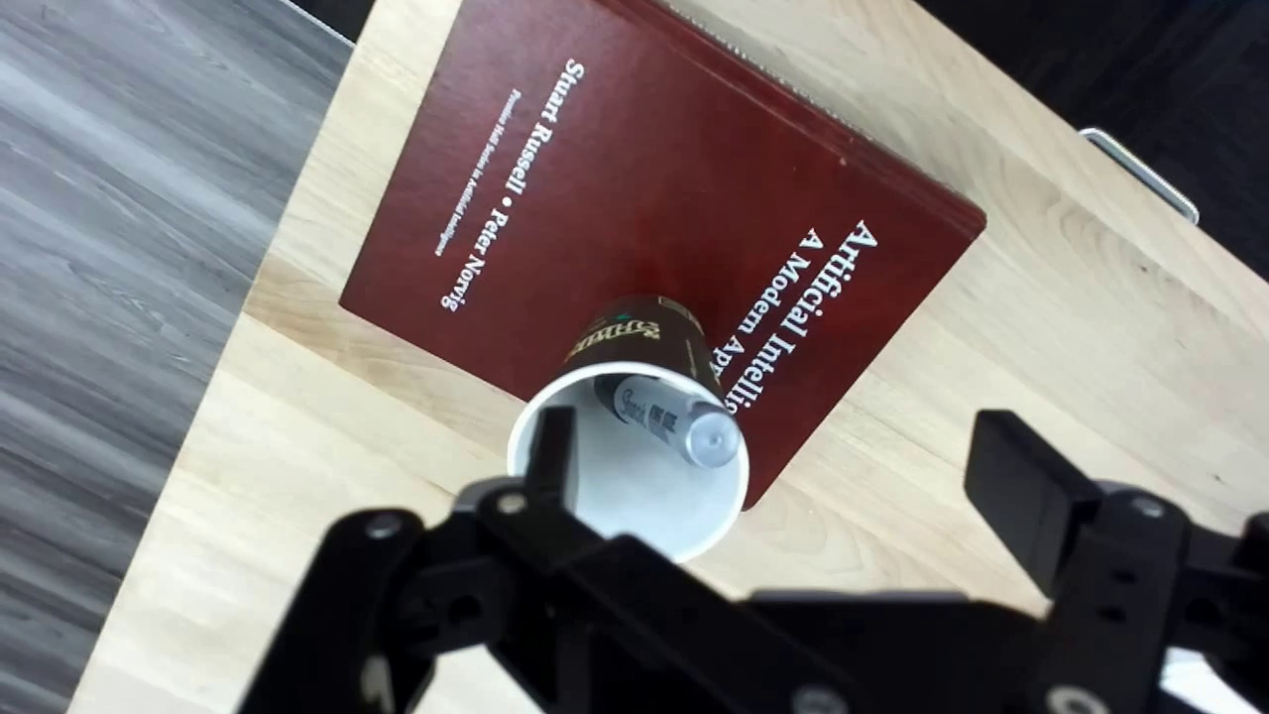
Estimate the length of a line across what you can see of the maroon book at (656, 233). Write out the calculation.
True size ~ 24.1 cm
Endpoints: (417, 114), (882, 347)
Size in pixels = sqrt((882 - 417)**2 + (347 - 114)**2) = 520 px
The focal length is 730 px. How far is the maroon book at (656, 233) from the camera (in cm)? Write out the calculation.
Depth = focal length * true size / size in pixels = 730 * 24.1 / 520 = 33.8 cm
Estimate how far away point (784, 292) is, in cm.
34.5
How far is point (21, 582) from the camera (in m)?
1.75
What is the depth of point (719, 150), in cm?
31.8
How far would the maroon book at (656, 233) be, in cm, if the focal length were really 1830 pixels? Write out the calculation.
Depth = focal length * true size / size in pixels = 1830 * 24.1 / 520 = 84.8 cm
